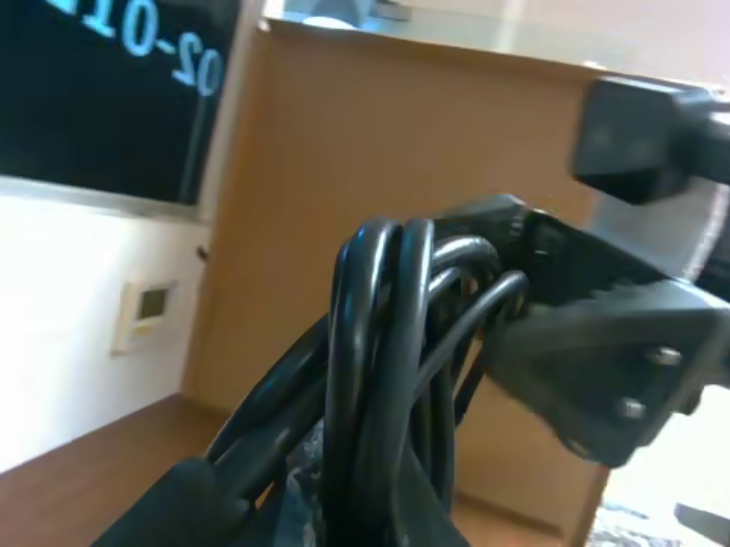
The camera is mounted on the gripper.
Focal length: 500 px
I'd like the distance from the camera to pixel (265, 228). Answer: The depth is 39.8 in.
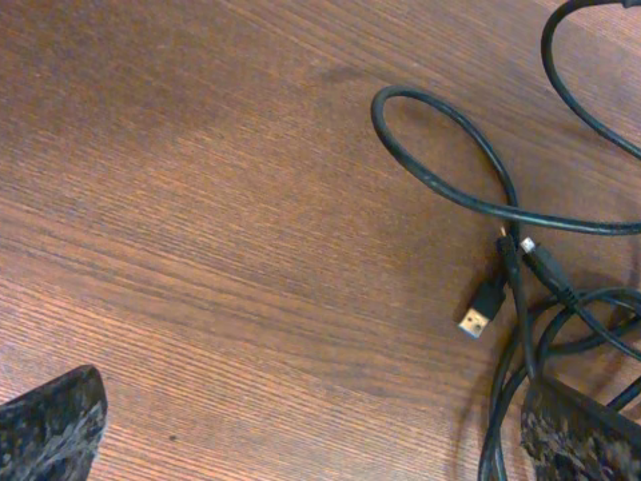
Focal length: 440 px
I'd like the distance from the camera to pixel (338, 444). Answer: The depth is 8.7 in.
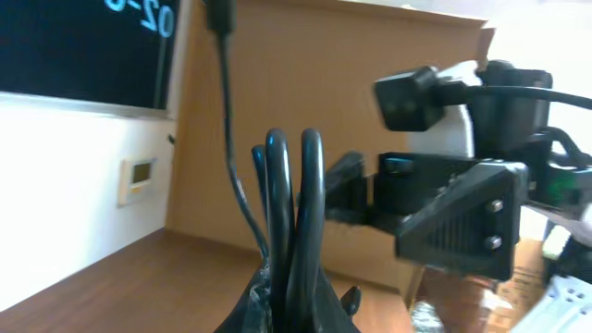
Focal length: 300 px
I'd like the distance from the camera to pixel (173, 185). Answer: The depth is 40.4 in.
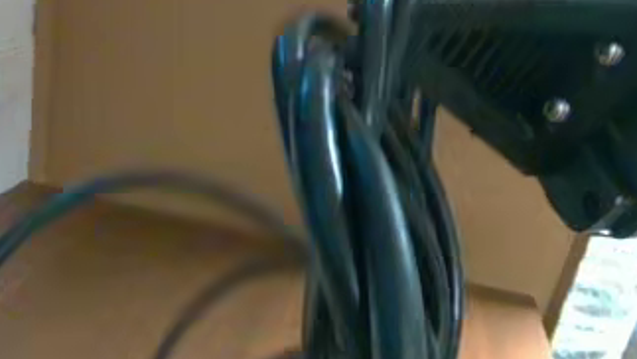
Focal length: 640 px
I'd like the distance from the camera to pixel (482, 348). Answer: The depth is 32.2 in.
